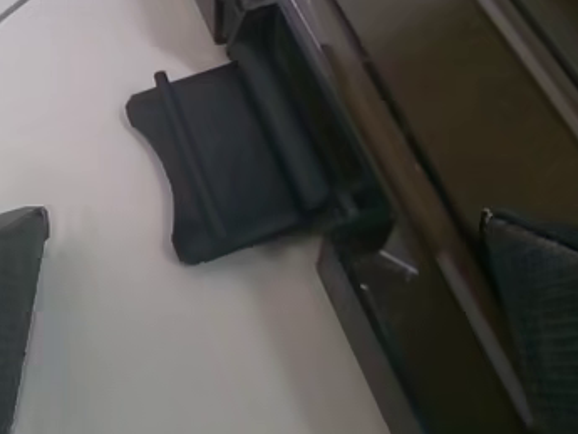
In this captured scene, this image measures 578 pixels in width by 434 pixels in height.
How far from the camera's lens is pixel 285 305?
4.17 inches

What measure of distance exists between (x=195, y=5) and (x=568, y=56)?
6.9cm

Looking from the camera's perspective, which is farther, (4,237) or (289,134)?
(289,134)

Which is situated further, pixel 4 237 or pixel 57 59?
pixel 57 59

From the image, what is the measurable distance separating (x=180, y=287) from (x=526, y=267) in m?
0.050

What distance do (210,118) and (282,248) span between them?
0.025 m

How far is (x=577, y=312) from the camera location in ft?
0.266

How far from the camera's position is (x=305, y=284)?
10.8 centimetres

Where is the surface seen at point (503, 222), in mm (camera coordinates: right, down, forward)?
(30, 1, 98)

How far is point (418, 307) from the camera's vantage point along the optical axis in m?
0.095

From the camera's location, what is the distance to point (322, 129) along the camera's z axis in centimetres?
10.1

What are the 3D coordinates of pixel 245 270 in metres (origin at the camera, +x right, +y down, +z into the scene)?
(-0.007, 0.009, 0.107)

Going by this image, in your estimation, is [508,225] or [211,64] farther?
[211,64]

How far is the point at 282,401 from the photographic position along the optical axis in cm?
10.0

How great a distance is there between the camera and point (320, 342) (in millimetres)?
105

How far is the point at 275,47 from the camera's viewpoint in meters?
0.109

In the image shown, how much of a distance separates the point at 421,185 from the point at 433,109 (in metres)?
0.015

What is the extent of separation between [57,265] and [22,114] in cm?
3.1

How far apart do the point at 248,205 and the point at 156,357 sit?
2.7cm

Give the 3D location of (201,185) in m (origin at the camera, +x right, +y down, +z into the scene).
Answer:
(-0.014, -0.005, 0.104)

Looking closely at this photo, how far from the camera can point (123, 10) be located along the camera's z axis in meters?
0.127
